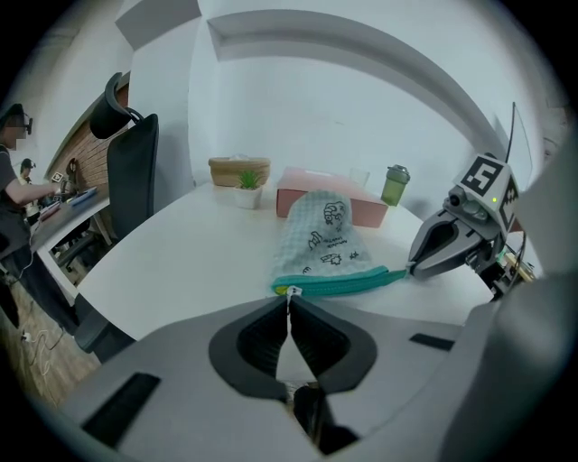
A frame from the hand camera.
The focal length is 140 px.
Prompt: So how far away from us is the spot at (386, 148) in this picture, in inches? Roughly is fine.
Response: 21

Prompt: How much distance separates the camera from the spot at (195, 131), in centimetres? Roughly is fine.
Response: 41

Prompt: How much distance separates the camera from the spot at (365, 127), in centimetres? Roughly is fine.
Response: 50

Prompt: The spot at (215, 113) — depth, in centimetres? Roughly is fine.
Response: 48

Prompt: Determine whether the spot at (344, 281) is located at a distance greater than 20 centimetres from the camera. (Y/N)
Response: N.

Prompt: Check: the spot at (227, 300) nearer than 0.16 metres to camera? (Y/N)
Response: Y.

